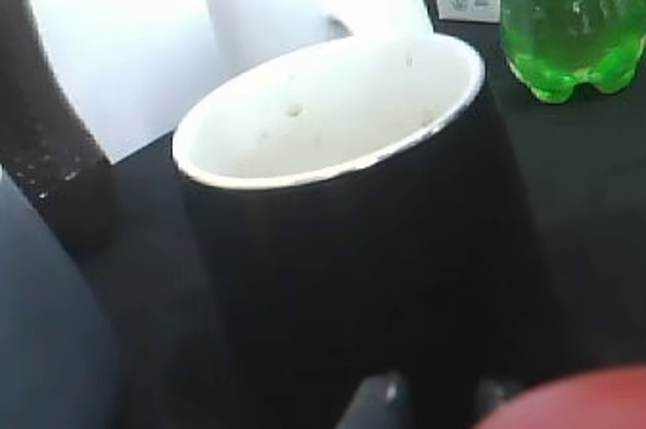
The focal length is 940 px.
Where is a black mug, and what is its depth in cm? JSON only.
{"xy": [361, 215], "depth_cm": 19.9}
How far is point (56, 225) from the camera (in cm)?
34.8
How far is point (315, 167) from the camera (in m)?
0.268
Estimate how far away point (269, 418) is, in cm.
23.5
